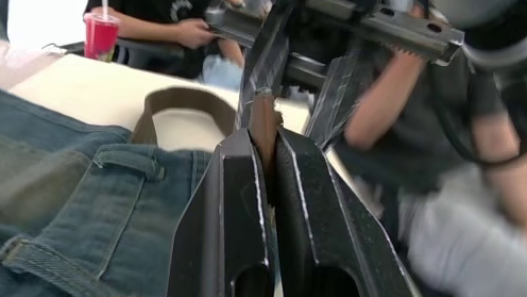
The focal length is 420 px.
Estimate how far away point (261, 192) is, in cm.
7.0
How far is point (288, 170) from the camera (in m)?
0.076
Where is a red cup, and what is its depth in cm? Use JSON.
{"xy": [102, 27], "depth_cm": 105.2}
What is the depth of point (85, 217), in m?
0.275
